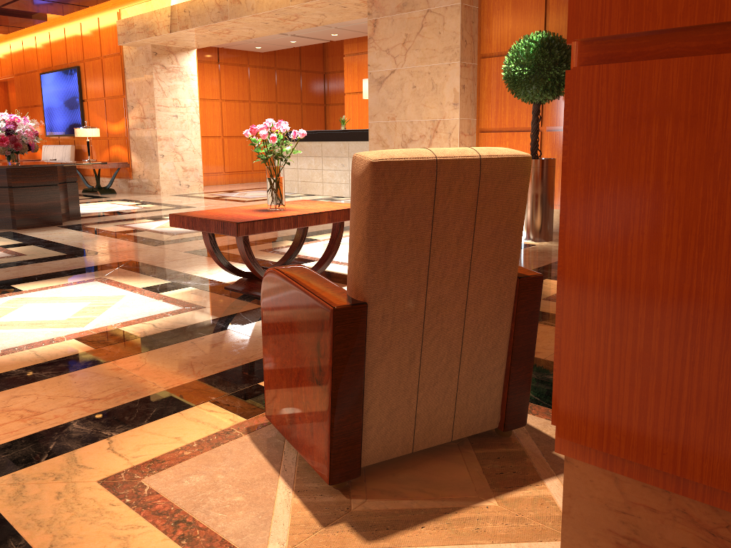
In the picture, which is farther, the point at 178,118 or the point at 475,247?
the point at 178,118

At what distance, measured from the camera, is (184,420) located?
2.28 meters

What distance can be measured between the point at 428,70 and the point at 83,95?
369 inches

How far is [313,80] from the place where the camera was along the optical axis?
52.3 feet

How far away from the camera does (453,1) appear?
672 centimetres

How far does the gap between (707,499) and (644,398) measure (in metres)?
0.21

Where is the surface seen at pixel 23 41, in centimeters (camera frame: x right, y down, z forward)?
(-822, -499, 1518)

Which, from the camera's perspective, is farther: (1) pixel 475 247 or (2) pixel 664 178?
(1) pixel 475 247

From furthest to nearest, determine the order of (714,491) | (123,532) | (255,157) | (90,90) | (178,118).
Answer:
(255,157) → (90,90) → (178,118) → (123,532) → (714,491)

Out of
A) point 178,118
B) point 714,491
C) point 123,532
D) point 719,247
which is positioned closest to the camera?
point 719,247

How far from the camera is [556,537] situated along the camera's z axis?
159cm

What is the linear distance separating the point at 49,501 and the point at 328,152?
31.4 ft

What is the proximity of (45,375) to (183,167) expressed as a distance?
998 centimetres

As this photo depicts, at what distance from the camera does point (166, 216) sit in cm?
846

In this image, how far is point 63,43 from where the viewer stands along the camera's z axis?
45.2 ft

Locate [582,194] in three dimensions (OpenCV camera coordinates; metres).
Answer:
(0.42, -0.10, 1.22)

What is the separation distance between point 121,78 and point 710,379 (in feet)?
42.2

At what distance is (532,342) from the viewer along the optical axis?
2.02 meters

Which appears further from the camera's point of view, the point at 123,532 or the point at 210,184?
the point at 210,184

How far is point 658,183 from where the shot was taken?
1.12 metres

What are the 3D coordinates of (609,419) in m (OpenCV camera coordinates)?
(0.48, 0.34, 1.24)

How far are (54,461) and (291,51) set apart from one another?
1442 centimetres

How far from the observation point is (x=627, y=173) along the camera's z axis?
1156 millimetres
